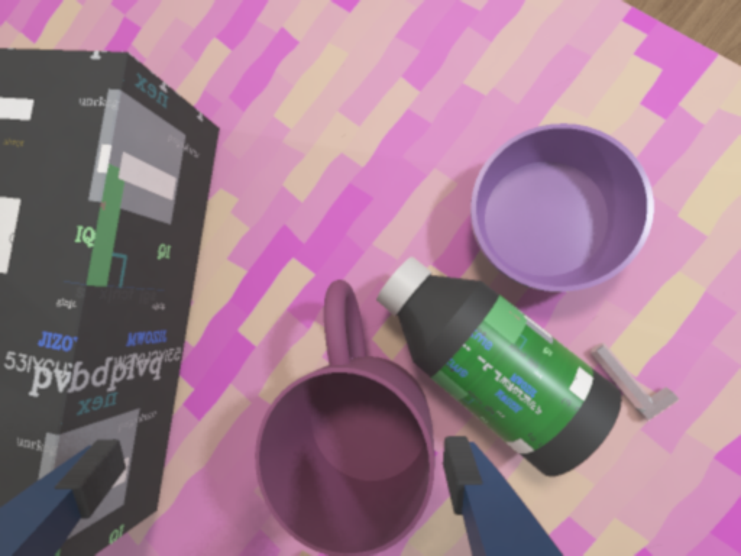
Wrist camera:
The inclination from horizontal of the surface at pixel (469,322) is 14°.
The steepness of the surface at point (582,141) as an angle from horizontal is 83°.
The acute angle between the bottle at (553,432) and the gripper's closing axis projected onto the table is 40°.
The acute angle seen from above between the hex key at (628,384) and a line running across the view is 53°.
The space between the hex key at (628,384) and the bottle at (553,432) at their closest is 1.3 centimetres.
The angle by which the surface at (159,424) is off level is 90°.
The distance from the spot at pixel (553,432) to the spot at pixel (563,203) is 12.2 centimetres.
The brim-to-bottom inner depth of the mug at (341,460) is 6.3 centimetres.
